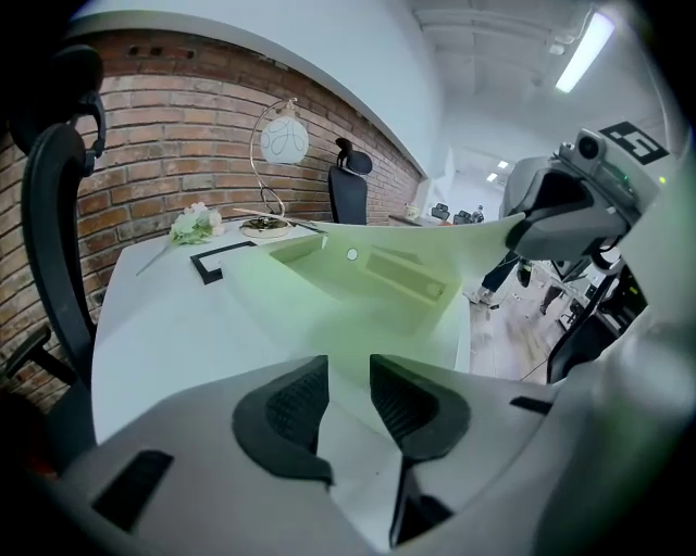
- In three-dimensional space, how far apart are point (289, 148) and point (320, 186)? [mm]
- About 575 millimeters
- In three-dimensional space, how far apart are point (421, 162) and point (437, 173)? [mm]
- About 705 millimeters
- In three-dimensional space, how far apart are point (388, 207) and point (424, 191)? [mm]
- About 1153 millimeters
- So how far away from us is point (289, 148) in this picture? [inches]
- About 13.1 inches
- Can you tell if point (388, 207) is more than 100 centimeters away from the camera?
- Yes
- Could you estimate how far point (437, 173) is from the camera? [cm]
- About 214.5 centimeters
